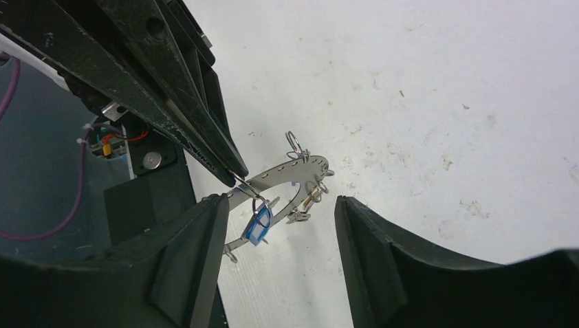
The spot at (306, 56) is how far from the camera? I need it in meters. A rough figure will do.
0.50 meters
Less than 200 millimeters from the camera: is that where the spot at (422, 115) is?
Nope
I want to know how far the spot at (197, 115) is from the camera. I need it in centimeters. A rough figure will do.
14 centimeters
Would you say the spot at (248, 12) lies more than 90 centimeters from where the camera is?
Nope
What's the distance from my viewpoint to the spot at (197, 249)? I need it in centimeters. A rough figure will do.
10 centimeters
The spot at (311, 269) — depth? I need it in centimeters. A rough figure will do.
39 centimeters
